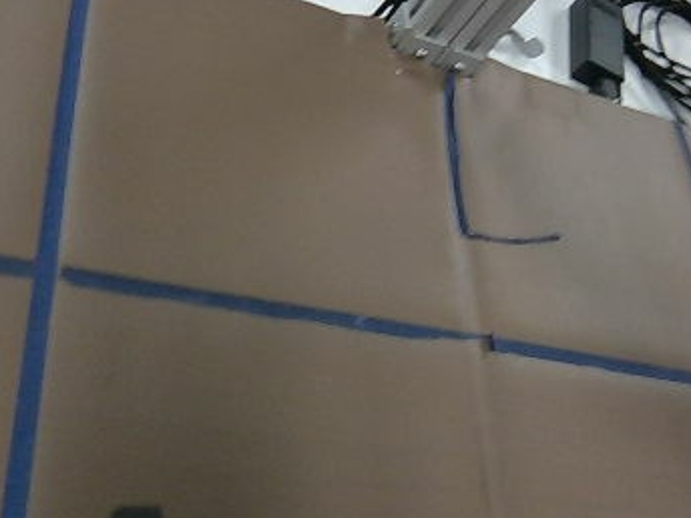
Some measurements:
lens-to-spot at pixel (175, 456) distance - 0.436 m
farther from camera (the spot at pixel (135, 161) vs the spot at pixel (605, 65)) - the spot at pixel (605, 65)
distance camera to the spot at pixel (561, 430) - 0.549 m
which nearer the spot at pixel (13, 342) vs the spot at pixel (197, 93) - the spot at pixel (13, 342)
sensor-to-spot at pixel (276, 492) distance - 0.451 m
